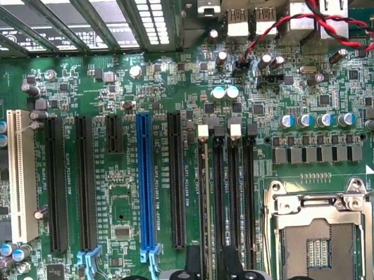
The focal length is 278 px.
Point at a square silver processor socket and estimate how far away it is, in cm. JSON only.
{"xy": [318, 239], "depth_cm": 19.0}
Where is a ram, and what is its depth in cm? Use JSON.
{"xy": [205, 190], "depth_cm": 19.0}
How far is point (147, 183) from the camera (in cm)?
18.6
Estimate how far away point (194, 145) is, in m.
0.191
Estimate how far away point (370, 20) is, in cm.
18.6
